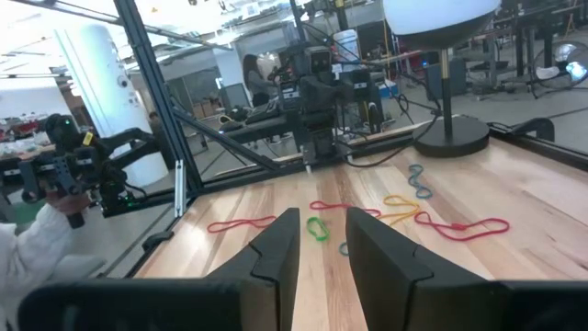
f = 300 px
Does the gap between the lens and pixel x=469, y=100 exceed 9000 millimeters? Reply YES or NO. NO
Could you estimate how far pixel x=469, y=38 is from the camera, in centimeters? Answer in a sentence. Pixel x=469, y=38 is at a depth of 54.5 centimeters.
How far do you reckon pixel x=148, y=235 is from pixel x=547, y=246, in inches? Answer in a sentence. The estimated distance from pixel x=547, y=246 to pixel x=148, y=235 is 26.3 inches.
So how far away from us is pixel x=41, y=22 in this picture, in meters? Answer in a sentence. Pixel x=41, y=22 appears at a camera distance of 3.671 meters.
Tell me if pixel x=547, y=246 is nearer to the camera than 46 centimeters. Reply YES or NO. YES
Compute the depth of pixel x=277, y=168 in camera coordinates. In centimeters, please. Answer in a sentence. Pixel x=277, y=168 appears at a camera distance of 78.5 centimeters.
